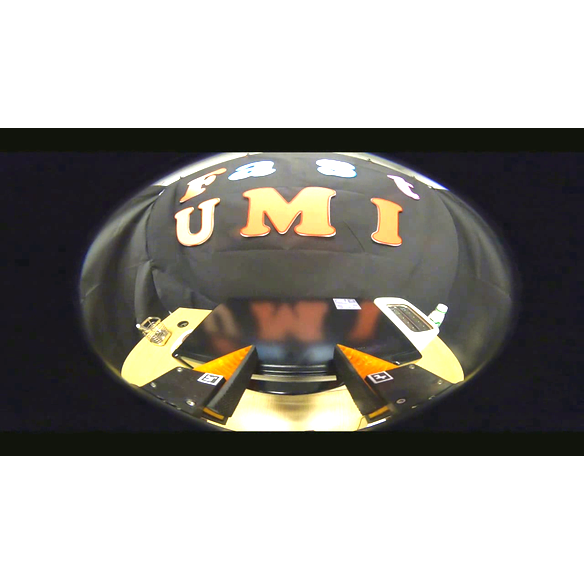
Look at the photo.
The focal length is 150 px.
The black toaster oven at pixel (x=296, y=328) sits 22.2 centimetres from the camera.
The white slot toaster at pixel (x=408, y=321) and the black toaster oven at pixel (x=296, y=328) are 30.3 centimetres apart.
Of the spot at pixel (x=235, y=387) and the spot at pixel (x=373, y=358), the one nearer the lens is the spot at pixel (x=235, y=387).
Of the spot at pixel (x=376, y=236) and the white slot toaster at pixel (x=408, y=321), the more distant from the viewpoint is the spot at pixel (x=376, y=236).
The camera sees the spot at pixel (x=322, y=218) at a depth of 47.6 centimetres.
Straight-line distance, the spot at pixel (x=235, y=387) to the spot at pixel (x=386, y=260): 67.5 centimetres.
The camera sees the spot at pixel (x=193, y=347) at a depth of 16.4 centimetres.
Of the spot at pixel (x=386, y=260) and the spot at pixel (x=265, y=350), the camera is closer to the spot at pixel (x=265, y=350).
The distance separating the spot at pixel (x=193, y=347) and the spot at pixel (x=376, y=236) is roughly 68.0 centimetres.
